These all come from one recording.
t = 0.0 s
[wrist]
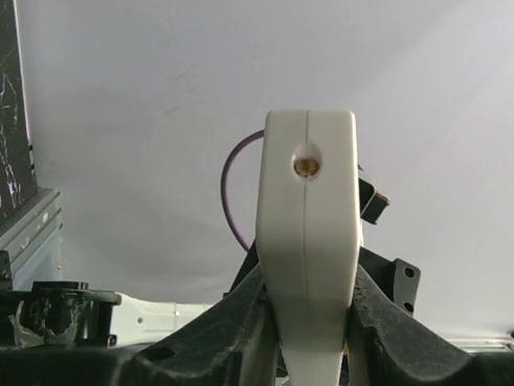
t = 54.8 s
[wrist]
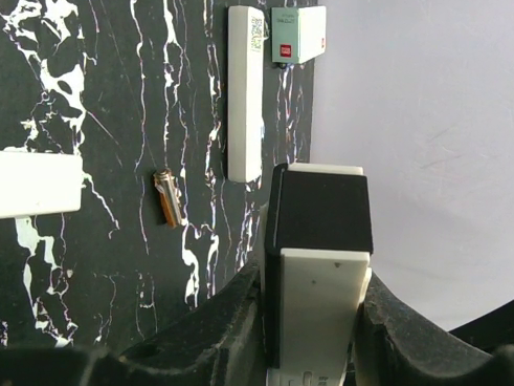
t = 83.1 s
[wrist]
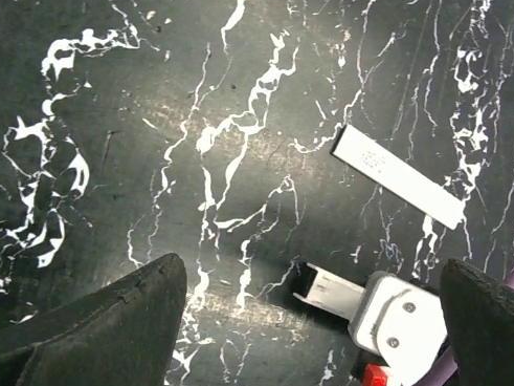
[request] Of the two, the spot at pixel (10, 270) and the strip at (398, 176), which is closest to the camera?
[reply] the spot at pixel (10, 270)
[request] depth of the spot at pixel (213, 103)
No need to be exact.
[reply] 34 centimeters
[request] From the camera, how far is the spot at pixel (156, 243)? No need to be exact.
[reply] 34 centimeters
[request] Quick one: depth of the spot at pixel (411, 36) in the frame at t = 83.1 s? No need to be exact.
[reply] 39 centimeters
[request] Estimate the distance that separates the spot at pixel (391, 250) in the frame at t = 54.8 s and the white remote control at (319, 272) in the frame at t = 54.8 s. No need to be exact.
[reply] 72 centimeters
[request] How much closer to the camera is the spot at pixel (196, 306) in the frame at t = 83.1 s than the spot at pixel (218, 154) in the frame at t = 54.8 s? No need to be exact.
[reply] 6 centimeters
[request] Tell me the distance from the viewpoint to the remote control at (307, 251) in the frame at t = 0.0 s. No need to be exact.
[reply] 9 centimeters
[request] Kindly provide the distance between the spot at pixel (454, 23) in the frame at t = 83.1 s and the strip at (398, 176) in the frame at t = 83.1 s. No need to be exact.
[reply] 16 centimeters
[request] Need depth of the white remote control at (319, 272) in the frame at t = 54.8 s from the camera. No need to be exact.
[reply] 10 centimeters
